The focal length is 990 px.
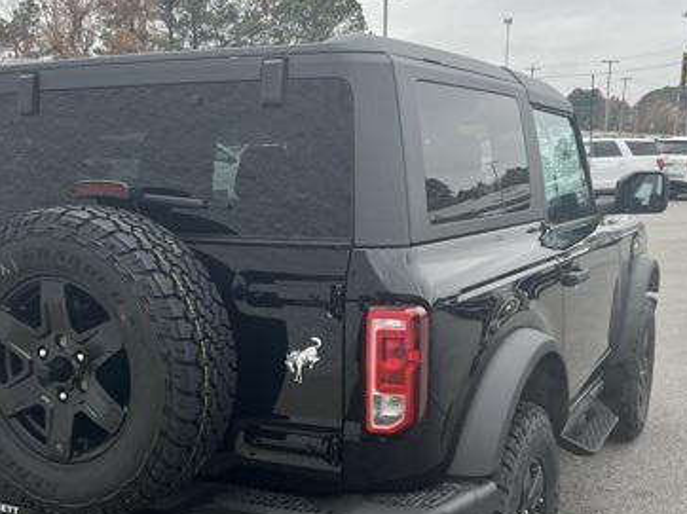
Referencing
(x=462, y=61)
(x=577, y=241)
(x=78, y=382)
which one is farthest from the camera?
(x=577, y=241)

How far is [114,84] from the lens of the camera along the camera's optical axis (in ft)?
10.2

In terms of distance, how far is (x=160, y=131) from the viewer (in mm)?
2997

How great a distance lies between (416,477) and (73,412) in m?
0.95

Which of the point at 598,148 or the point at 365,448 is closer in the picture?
the point at 365,448

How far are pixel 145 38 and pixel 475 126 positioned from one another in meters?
58.3

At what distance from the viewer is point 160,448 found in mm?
2460

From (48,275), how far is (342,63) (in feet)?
3.26

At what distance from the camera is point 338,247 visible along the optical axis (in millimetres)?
2693

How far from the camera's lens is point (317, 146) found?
2795 mm

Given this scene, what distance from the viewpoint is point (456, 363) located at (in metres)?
2.78

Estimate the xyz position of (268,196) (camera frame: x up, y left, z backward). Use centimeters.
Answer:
(17, 21, -282)

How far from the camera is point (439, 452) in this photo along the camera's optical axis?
2.72 m

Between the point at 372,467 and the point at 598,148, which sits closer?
the point at 372,467

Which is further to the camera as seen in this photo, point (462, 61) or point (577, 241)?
point (577, 241)

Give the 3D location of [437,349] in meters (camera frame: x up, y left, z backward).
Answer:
(-0.25, -0.25, -2.68)

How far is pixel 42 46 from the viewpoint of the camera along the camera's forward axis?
187 feet

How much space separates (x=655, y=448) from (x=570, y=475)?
76 centimetres

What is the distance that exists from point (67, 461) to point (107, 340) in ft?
1.23

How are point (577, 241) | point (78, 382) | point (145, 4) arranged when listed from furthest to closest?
point (145, 4), point (577, 241), point (78, 382)

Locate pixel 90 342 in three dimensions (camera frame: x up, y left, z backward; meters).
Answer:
(-0.22, 0.67, -2.56)

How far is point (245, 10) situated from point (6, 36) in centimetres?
1627

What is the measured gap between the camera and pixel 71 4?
56.2 metres
